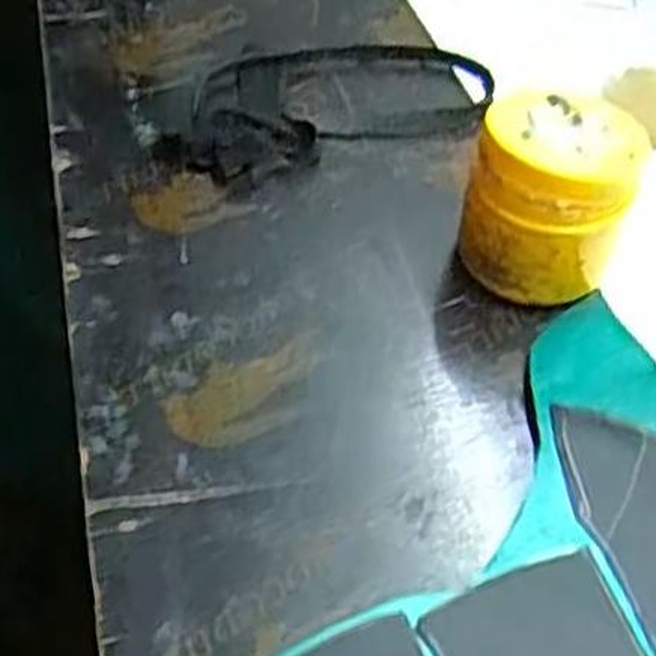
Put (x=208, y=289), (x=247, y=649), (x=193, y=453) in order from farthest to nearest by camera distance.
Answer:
(x=208, y=289)
(x=193, y=453)
(x=247, y=649)

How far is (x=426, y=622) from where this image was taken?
0.540 meters

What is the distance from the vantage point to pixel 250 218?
706 mm

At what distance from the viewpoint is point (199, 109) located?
748 mm

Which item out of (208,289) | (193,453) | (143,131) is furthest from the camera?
(143,131)

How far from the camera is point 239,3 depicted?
831 millimetres

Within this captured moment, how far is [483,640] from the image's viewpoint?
53.5 centimetres

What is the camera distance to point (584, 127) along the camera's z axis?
2.049 feet

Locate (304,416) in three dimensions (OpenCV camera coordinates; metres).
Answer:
(-0.013, 0.048, 0.617)

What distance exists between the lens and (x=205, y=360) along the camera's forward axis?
2.099 feet

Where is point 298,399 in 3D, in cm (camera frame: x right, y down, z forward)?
(-1.6, 4.0, 62.2)

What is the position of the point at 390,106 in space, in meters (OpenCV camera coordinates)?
(0.041, -0.147, 0.760)

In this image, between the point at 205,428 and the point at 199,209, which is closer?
the point at 205,428

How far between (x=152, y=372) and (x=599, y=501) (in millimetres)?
252

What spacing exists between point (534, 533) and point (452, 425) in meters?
0.078

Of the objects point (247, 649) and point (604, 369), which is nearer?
point (247, 649)

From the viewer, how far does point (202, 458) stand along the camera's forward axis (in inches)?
23.63

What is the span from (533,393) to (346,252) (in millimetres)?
143

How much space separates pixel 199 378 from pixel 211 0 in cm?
33.9

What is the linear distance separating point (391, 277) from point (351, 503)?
156 millimetres

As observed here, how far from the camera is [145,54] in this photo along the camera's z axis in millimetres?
789

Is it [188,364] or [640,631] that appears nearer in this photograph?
[640,631]

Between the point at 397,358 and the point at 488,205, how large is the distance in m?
0.099
